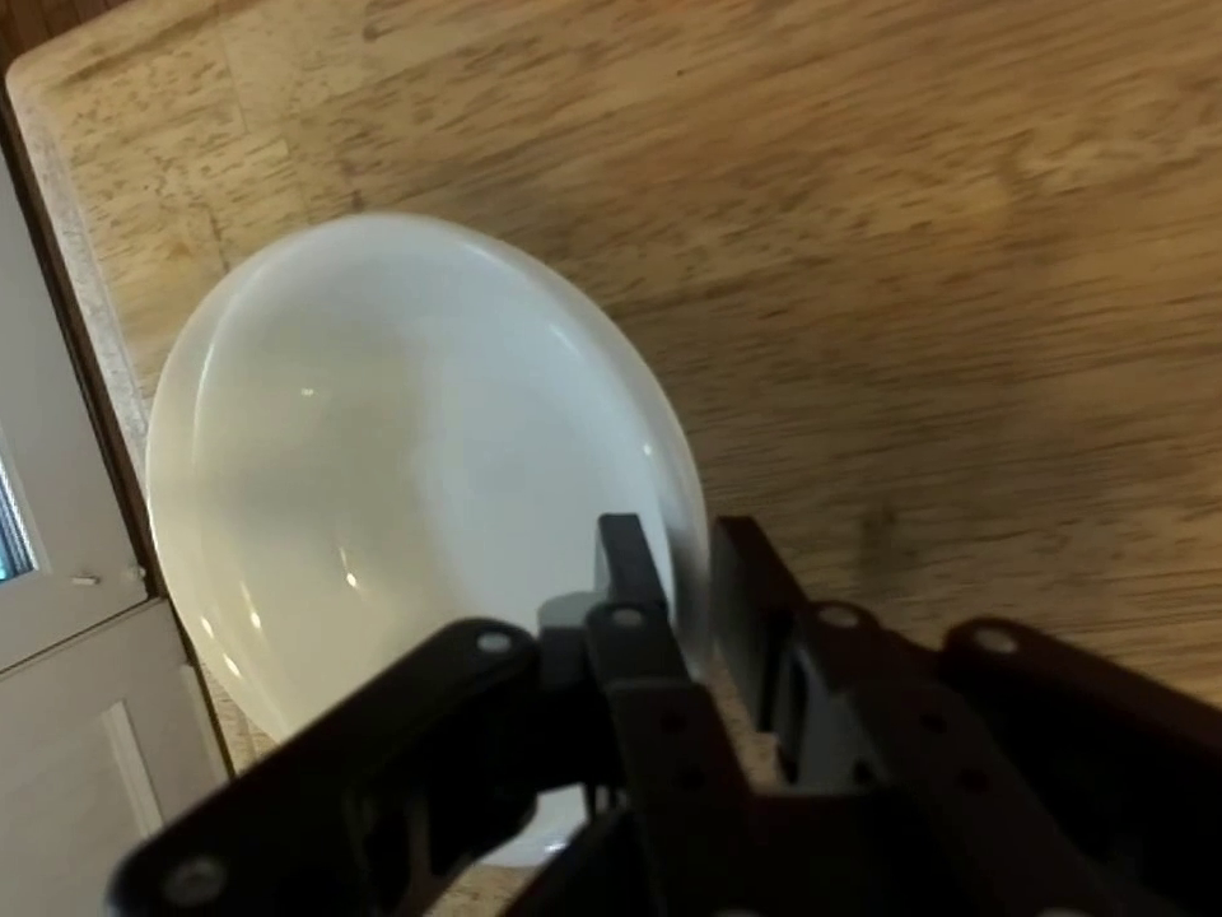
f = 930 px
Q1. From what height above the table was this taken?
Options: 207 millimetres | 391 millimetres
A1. 207 millimetres

